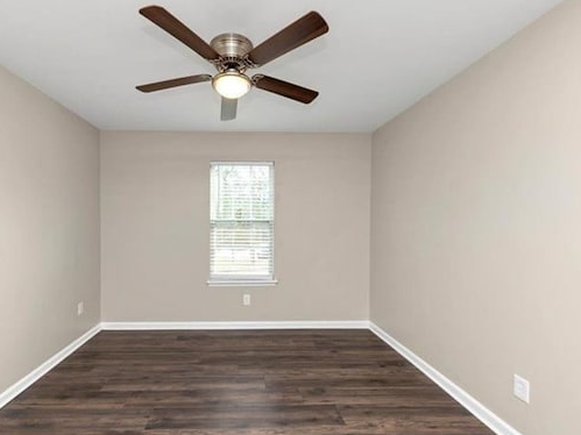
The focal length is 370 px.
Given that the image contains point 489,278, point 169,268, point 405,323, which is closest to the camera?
point 489,278

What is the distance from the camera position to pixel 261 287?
4.47 metres

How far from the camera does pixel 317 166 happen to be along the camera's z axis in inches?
179

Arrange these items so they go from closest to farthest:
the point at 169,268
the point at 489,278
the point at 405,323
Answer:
the point at 489,278 < the point at 405,323 < the point at 169,268

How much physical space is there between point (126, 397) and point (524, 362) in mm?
2584

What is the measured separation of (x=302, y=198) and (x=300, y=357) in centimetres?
184

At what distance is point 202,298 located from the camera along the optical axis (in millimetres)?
4385

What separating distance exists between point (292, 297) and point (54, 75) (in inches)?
128

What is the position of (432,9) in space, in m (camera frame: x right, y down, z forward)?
(0.71, -1.05, 1.96)

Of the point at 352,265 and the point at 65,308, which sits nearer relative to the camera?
the point at 65,308

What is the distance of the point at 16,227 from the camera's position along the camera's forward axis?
266 cm

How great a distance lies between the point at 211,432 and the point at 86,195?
2821 mm

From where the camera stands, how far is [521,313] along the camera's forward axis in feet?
7.26

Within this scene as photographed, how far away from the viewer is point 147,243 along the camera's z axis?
430cm

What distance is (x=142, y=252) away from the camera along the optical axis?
4.30 meters

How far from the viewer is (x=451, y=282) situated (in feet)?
9.53

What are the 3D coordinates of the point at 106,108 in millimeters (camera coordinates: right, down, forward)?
(-1735, -1024, 3424)

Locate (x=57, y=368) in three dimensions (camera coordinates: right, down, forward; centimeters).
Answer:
(-203, 131, 312)

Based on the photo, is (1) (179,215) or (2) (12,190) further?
(1) (179,215)

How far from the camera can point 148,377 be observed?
298cm

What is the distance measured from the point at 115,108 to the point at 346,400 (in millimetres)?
3183

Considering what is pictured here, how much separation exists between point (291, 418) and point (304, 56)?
234 cm

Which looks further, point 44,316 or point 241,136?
point 241,136
